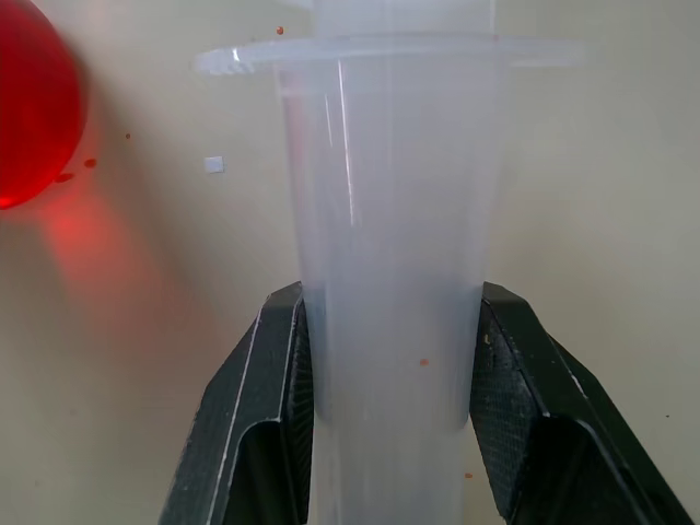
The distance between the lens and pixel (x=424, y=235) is 6.6 centimeters.
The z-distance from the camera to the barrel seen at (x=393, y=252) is 6.6 centimeters.
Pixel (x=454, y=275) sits 7.0 centimeters from the camera.
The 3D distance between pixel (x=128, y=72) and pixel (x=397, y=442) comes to 12.7 centimeters.
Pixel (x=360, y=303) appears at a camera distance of 7.1 centimeters.
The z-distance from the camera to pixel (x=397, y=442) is 7.9 centimeters.
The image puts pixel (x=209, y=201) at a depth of 12.7 centimeters.
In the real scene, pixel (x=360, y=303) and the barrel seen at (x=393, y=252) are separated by 1.1 centimeters, point to point.
